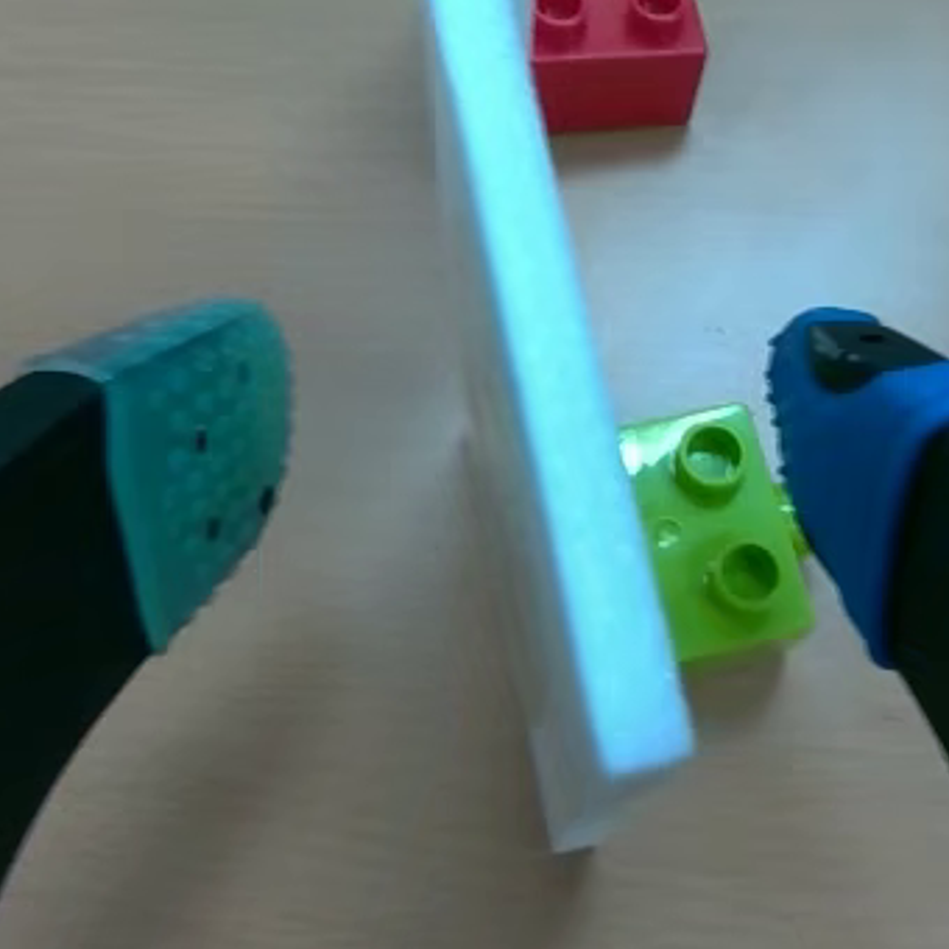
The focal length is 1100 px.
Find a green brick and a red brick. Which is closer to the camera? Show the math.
Green brick: pixel (718, 528), depth ≈ 15.5 cm
Red brick: pixel (615, 15), depth ≈ 18.1 cm
Depths: 15.5 < 18.1
Closer to the camera: green brick
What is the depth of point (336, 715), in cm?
15.4
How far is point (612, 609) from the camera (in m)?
0.067
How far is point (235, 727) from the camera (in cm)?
15.3
